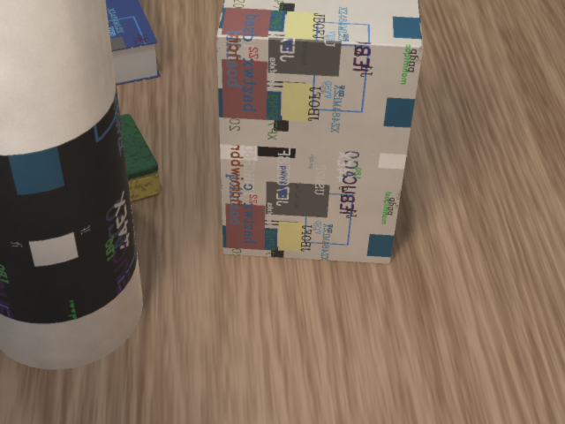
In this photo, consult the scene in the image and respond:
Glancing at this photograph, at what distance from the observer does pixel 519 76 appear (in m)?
0.711

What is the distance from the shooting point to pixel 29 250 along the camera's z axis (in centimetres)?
44.3

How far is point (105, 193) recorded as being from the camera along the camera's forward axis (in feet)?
1.464

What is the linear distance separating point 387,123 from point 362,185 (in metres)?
0.046

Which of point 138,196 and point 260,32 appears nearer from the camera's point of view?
point 260,32

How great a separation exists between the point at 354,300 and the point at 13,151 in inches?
9.08

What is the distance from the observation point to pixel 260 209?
0.544m

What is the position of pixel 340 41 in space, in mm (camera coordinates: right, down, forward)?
(28, -84, 460)

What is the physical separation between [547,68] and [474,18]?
0.082 meters

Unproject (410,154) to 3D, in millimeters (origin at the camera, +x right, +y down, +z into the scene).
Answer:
(89, -40, 644)

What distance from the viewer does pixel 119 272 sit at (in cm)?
48.8

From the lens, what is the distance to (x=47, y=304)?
18.55 inches

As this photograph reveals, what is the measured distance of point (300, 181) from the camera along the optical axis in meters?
0.526

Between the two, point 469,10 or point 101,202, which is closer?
point 101,202

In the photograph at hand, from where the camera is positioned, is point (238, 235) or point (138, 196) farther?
point (138, 196)

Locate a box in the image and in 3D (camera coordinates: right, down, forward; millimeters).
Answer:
(315, 124), at (18, -46, 497)

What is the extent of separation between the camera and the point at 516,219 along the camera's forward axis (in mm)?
601

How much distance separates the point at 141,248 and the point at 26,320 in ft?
0.361
